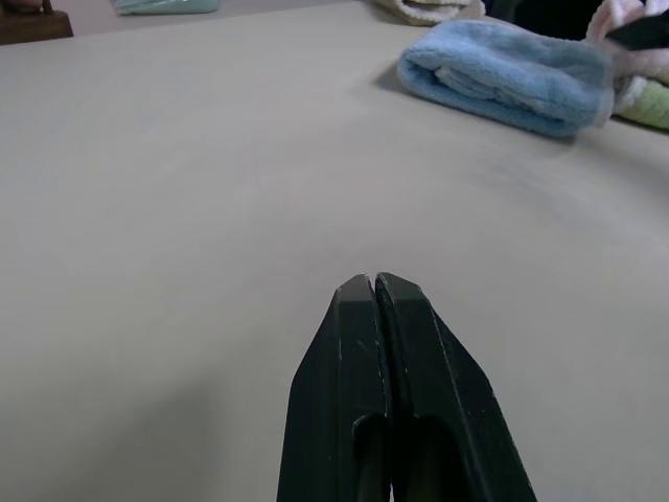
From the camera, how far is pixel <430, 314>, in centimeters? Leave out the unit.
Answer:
7.5
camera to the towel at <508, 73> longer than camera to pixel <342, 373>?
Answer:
Yep
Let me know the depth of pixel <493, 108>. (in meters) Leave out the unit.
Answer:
0.342
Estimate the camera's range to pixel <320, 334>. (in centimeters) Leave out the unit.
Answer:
7.3
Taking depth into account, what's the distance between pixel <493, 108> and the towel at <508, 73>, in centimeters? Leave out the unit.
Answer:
2.8
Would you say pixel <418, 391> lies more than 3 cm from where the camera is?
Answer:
Yep
